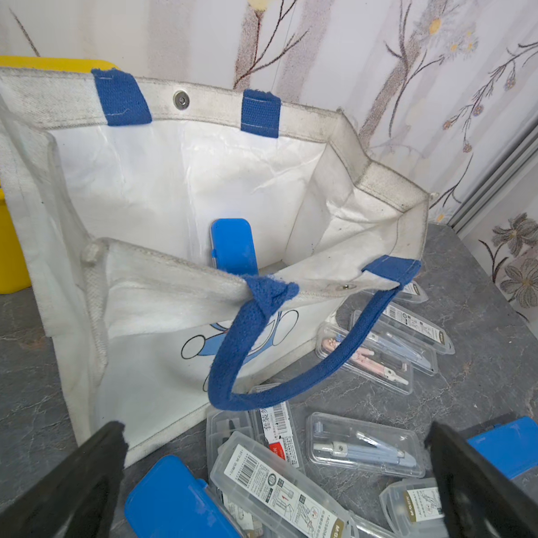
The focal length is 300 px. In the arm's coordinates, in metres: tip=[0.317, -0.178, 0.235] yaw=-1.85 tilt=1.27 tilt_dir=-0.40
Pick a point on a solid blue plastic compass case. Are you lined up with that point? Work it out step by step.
Solid blue plastic compass case: pixel (231, 246)
Going straight down, the gripper lands at: (181, 520)
Offset right in the picture ≈ -0.003 m
Offset up in the picture ≈ 0.218 m
Picture right, in the arm's axes = (cos(yaw), sin(yaw)) = (cos(-1.85), sin(-1.85)) = (-0.276, -0.961)
Picture up, in the arm's axes = (-sin(yaw), cos(yaw)) = (0.961, -0.276)
Move = offset right × picture right + offset up × picture up = -0.003 × (-0.276, -0.961) + 0.218 × (0.961, -0.276) = (0.210, -0.057) m
Target = tip + move = (0.317, -0.178) + (0.210, -0.057) = (0.527, -0.235) m
Length of the move = √(0.210² + (-0.057)²) = 0.218 m
Lined up (within 0.02 m)? 0.218 ≥ 0.02, so no
